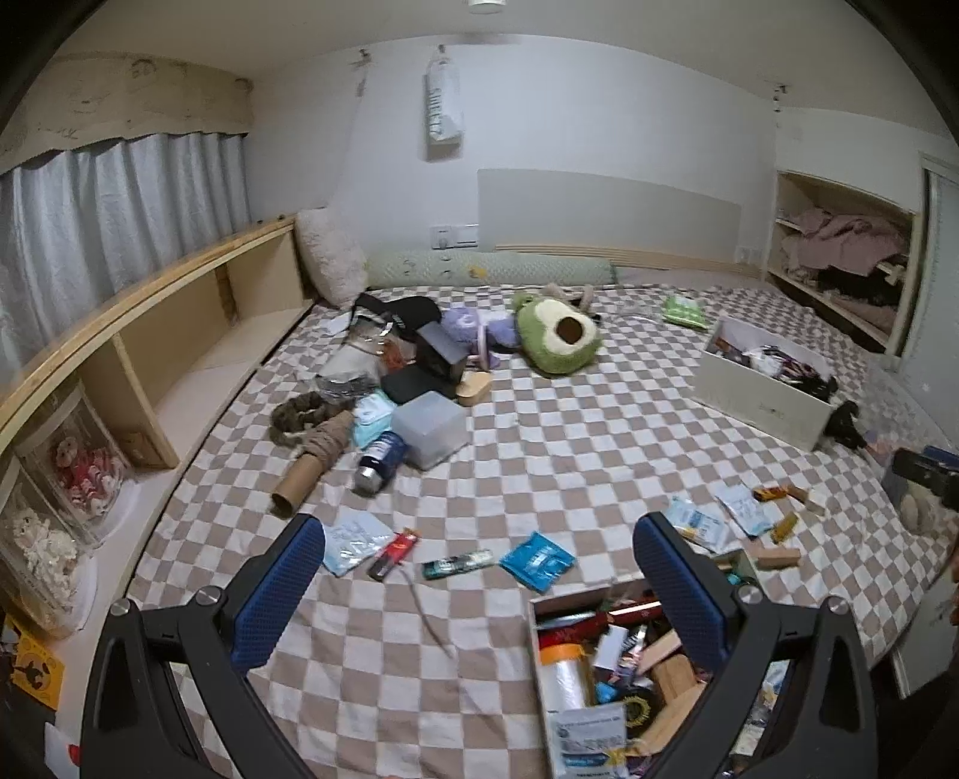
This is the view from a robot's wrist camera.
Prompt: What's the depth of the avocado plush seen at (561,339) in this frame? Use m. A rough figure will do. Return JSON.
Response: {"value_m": 0.73}

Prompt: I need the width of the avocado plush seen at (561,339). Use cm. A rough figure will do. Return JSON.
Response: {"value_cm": 19}

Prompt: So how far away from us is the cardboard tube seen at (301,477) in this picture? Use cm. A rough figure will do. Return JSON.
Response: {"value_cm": 47}

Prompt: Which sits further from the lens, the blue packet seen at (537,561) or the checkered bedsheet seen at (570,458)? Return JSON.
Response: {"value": "checkered bedsheet"}

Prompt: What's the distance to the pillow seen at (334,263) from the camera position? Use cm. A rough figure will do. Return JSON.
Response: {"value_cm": 98}

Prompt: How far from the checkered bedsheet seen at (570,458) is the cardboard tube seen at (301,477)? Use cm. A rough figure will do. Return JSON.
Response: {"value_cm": 40}

